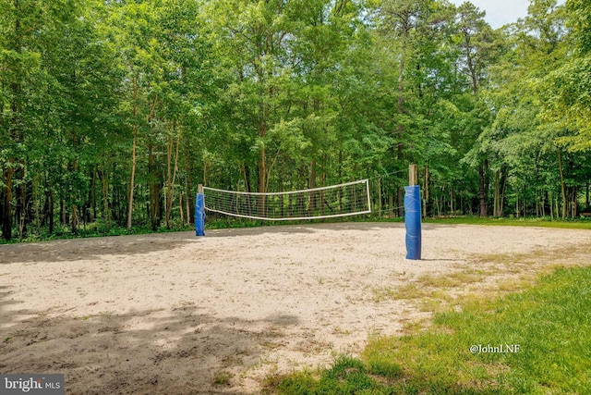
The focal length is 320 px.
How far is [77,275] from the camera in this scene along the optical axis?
5.68 m

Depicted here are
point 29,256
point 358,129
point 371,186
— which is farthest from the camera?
point 371,186

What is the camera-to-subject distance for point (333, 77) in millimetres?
17125

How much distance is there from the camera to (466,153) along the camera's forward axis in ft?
74.8

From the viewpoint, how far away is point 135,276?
555 cm

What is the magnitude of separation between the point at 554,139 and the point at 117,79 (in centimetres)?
2049

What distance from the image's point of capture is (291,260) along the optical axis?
272 inches

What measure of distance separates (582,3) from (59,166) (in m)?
18.5

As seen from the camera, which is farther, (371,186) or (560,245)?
(371,186)

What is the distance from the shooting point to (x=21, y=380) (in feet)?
7.70

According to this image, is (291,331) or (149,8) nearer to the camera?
(291,331)

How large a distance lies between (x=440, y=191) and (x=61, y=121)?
1071 inches

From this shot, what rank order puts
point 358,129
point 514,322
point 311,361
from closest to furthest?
point 311,361 → point 514,322 → point 358,129

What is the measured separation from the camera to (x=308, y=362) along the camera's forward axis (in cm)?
255

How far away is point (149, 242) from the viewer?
1000cm

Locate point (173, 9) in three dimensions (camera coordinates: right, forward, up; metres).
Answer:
(-4.80, 12.59, 7.36)

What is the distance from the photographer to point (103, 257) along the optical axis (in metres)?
7.41

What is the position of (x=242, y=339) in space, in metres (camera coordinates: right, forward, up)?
(-0.50, 3.02, -1.33)

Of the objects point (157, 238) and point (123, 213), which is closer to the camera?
point (157, 238)

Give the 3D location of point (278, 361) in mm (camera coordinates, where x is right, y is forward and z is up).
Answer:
(-137, 2570, -1310)

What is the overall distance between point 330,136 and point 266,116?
3.43 meters

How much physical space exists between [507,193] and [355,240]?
88.6 ft

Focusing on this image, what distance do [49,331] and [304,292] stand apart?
2921mm
